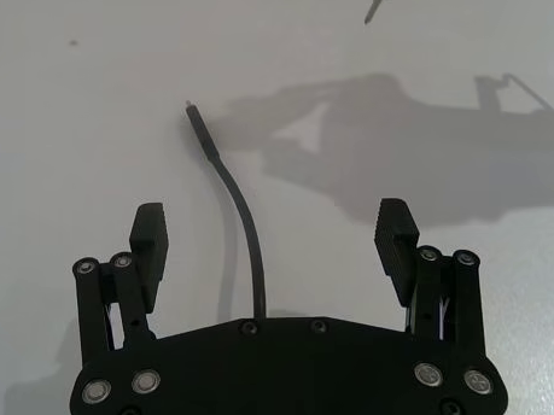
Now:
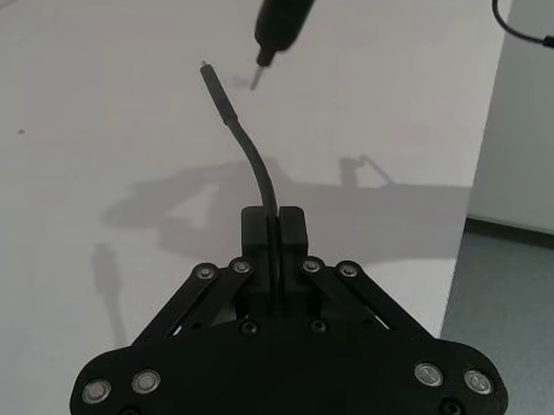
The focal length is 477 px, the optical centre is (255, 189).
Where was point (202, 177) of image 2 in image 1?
[310, 97]
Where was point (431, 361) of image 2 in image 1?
on the gripper
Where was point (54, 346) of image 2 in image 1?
hidden
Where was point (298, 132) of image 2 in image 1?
[425, 46]
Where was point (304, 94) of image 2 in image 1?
[430, 3]
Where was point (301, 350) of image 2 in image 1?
on the gripper
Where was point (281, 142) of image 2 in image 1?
[404, 58]
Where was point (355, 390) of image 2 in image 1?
on the gripper
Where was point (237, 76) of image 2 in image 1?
out of view
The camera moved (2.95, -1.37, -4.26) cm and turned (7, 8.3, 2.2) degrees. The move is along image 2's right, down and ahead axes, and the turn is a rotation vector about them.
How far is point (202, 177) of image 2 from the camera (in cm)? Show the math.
Same point in image 1: (310, 97)
Lens distortion: small
With the camera's turn undone = (310, 97) rotated by (-7, -8.3, -2.2) degrees = (238, 156)
Shift in x = 238 - 202 = 36 px
Pixels from centre = 238 - 255 = -17 px
Depth = (focal length * move right - pixels from centre * move ahead) / shift = (477 * 2.95 - (-17) * (-4.26)) / 36 = (1407.15 - 72.42) / 36 = 1334.73 / 36 = 37.1 cm
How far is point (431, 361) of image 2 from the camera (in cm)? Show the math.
Same point in image 1: it moves with the camera, so can't triangulate
Depth: about 10.8 cm
